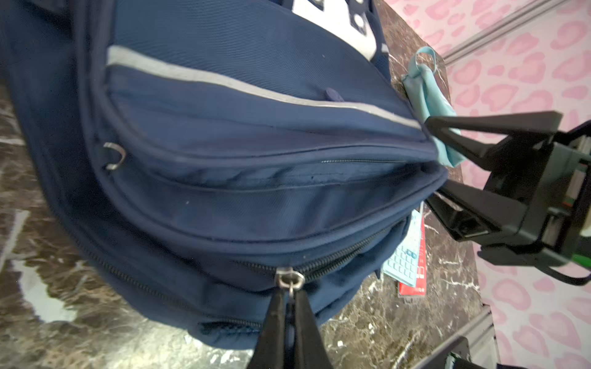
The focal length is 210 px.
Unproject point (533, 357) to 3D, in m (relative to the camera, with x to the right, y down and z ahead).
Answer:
(0.619, 0.407, 0.520)

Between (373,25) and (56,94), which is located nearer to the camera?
(56,94)

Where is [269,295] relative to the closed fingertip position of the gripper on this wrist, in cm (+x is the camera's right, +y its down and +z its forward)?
(-0.9, 0.1, 1.0)

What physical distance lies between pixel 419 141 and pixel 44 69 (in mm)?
234

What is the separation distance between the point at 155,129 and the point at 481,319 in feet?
2.64

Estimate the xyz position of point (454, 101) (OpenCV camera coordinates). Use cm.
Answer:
(56.3, -26.3, 69.5)

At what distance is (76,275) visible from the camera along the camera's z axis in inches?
5.75

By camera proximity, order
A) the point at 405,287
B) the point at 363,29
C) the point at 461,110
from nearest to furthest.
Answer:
the point at 363,29 → the point at 405,287 → the point at 461,110

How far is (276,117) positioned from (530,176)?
0.678 feet

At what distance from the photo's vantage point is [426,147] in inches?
5.44

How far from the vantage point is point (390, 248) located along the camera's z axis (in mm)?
144

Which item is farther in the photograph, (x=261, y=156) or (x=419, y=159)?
(x=419, y=159)

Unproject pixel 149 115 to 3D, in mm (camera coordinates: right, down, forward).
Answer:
(-63, -29, 94)

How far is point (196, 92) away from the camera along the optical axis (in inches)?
4.30

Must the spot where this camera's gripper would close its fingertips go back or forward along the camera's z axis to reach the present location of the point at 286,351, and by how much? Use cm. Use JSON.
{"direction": "back", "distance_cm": 3.0}

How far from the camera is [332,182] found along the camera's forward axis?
4.62 inches

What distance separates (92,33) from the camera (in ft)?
0.34

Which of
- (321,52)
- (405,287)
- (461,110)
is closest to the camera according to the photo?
(321,52)

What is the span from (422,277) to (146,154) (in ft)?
1.52

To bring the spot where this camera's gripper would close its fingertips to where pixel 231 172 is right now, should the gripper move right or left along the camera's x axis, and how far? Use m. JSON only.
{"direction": "left", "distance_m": 0.026}

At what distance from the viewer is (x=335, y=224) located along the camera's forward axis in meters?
0.10

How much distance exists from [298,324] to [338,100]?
0.15 m

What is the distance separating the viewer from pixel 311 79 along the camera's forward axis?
0.542 ft

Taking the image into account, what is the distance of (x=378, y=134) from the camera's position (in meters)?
0.14

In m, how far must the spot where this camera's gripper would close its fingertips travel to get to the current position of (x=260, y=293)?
0.02

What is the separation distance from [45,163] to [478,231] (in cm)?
28.9
